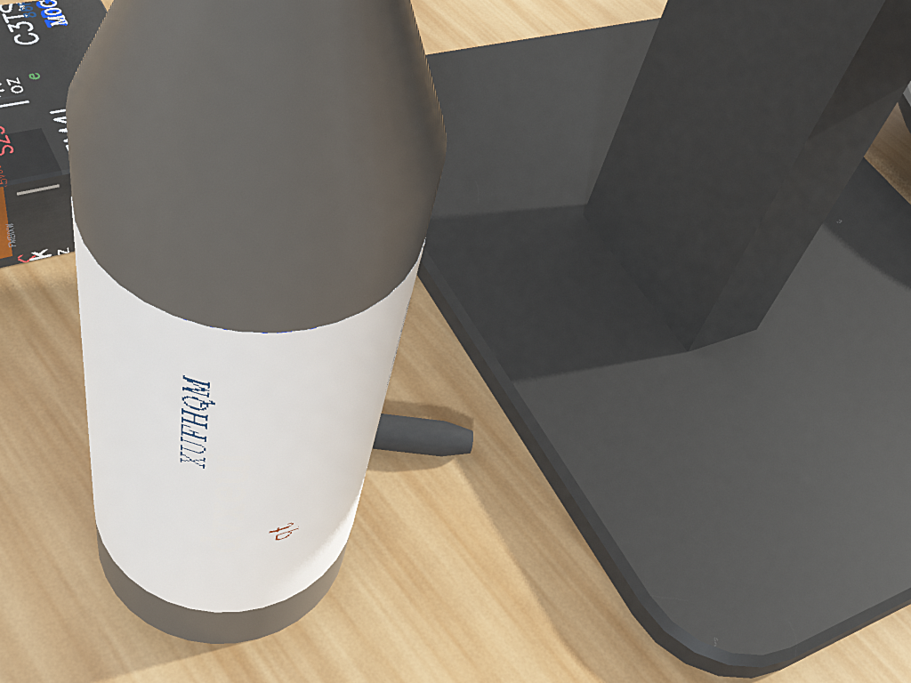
[INFO] real distance the point at (249, 165) to the point at (901, 502) (centimetres): 21.2
[INFO] the point at (835, 446) z-depth (centimetres): 29.9
[INFO] the point at (327, 438) distance from viewpoint (centimetres): 19.4
[INFO] the point at (249, 165) z distance from camera (centimetres): 14.6
[INFO] straight-line distance the point at (691, 614) to the point at (327, 438) (centimetres): 10.8
[INFO] shallower of the point at (691, 614) and the point at (133, 5): point at (133, 5)
[INFO] camera-to-point at (866, 630) distance (centimetres): 27.6
[INFO] the point at (133, 5) to the point at (866, 630) straight line (centimetres): 22.3
